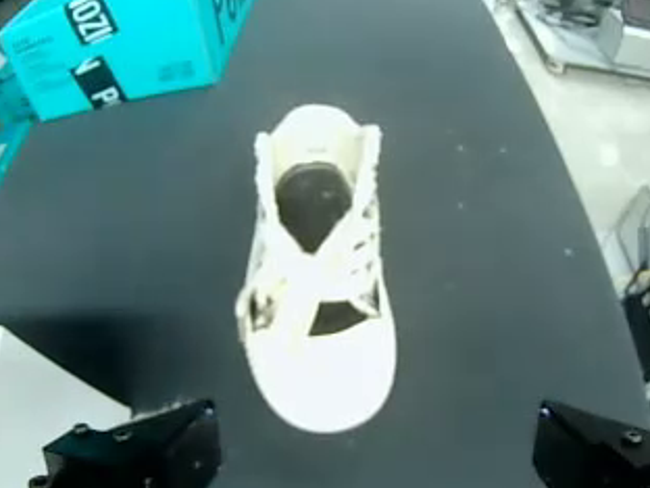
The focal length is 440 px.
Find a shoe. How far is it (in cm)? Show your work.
Pixel: (313, 305)
Edge pixels: (248, 274), (380, 264)
Size in the image = √((380 − 248)² + (274 − 264)²) = 132 px
True size ≈ 8.1 cm
Depth = focal length × true size ÷ size in the image = 440 × 8.1 ÷ 132 = 27.0 cm
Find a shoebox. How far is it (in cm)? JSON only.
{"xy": [142, 23], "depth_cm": 39.0}
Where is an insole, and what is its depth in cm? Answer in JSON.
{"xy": [313, 197], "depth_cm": 29.0}
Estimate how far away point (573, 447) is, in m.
0.08
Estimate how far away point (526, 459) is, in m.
0.26
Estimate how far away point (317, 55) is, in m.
0.51
